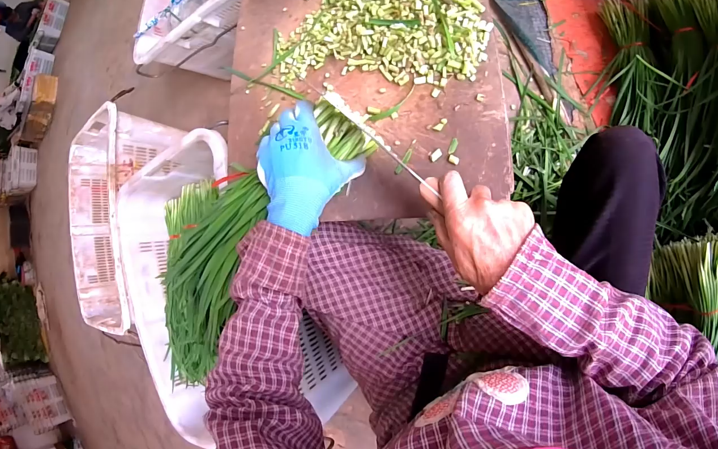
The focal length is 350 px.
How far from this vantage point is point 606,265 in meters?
0.317

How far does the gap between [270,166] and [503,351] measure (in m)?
0.354

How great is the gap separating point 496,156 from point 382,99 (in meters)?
0.153

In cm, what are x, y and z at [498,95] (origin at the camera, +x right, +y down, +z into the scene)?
(14.6, -13.5, 32.9)

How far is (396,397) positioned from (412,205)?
10.60 inches

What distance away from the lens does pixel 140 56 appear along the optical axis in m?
0.697

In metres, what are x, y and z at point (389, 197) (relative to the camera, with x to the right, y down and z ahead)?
(0.035, -0.032, 0.402)

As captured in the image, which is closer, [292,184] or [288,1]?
[292,184]

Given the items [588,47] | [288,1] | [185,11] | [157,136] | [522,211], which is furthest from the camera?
[157,136]

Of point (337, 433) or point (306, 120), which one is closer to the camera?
point (306, 120)

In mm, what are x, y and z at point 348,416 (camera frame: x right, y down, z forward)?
(-35, 543, 874)

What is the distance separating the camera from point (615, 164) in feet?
0.959

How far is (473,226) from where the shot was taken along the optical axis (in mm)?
264

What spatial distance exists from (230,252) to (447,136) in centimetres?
28.9

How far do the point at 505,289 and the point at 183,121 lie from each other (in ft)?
4.190

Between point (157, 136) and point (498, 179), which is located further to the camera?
point (157, 136)

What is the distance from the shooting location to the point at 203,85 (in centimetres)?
106.9

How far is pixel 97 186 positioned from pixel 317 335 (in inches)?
40.49

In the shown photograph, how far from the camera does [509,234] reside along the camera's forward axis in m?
0.256

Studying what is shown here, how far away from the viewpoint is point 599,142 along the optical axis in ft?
1.019

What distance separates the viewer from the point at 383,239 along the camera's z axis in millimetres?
539

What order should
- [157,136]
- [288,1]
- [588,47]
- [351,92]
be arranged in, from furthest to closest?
[157,136], [588,47], [288,1], [351,92]

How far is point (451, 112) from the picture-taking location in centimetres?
35.8
